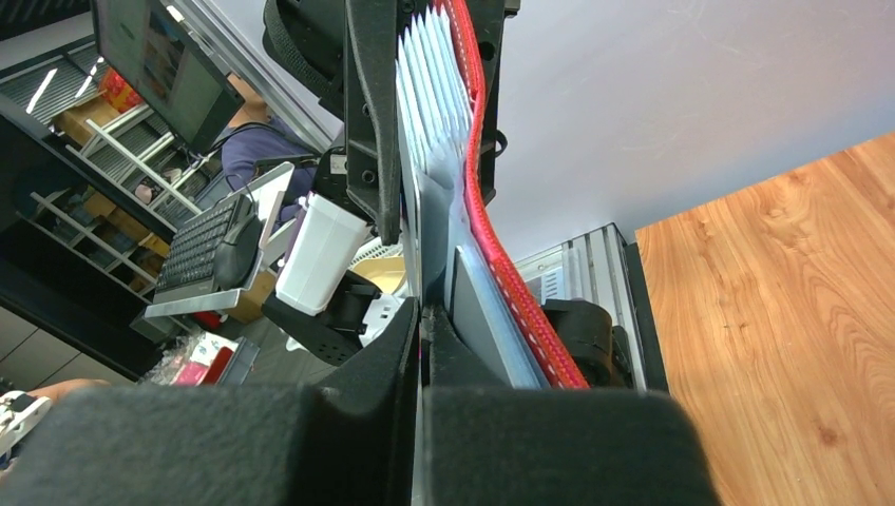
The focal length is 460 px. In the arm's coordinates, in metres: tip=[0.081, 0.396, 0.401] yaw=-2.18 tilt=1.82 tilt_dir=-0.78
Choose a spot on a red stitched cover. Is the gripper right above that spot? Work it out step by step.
Red stitched cover: at (551, 353)
Going straight down, the gripper lands: below the picture
Gap right in the picture ≈ 0.038 m
Gap up in the picture ≈ -0.042 m, ignoring height (the point only appears above the landing spot because of the viewpoint)
Picture right, in the arm's axes = (cos(yaw), sin(yaw)) = (cos(-2.18), sin(-2.18)) = (-0.572, -0.820)
Picture up, in the arm's axes = (-sin(yaw), cos(yaw)) = (0.820, -0.572)
Move = gap right × picture right + gap up × picture up = 0.038 × (-0.572, -0.820) + (-0.042) × (0.820, -0.572) = (-0.056, -0.007) m
Target = tip + move = (0.081, 0.396) + (-0.056, -0.007) = (0.025, 0.389) m
Length of the move = √((-0.056)² + (-0.007)²) = 0.056 m
Lined up (within 0.02 m)? 0.056 ≥ 0.02, so no
